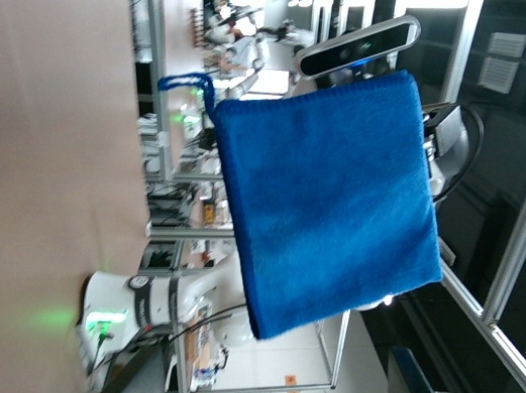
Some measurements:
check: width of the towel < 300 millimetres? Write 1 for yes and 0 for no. 1
